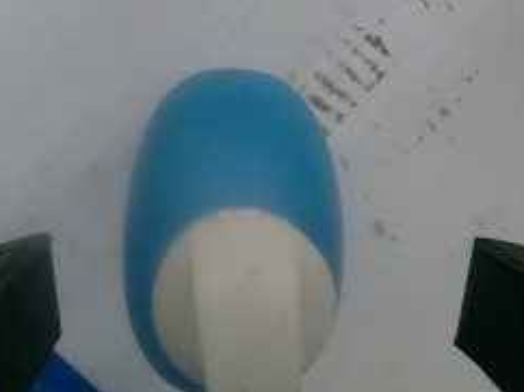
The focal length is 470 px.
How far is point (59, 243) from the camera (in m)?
0.270
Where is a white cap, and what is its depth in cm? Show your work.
Location: (245, 293)
Endpoints: (184, 372), (311, 244)
Size in the image = √((311 − 184)² + (372 − 244)²) = 180 px
True size ≈ 3.1 cm
Distance = focal length × true size / size in the image = 470 × 3.1 / 180 = 8.1 cm
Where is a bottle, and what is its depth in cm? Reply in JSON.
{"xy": [234, 232], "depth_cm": 8.1}
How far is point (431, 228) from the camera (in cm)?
27.4
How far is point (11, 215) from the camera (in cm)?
26.7
